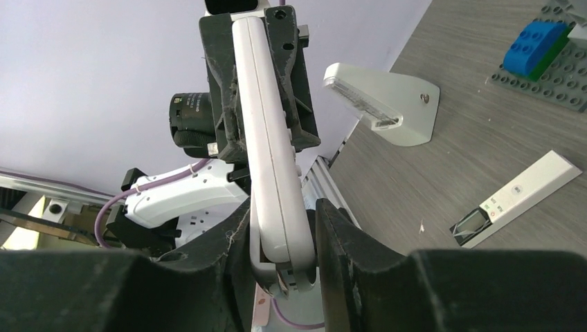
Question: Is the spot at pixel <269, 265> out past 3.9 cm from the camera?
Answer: Yes.

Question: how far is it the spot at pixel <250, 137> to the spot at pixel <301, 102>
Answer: 10.0 cm

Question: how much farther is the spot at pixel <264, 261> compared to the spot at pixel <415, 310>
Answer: The spot at pixel <264, 261> is farther by 5.8 cm.

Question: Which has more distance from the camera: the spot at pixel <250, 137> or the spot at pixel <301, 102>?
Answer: The farther one is the spot at pixel <301, 102>.

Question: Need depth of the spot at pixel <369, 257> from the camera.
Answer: Close to 7.3 cm.

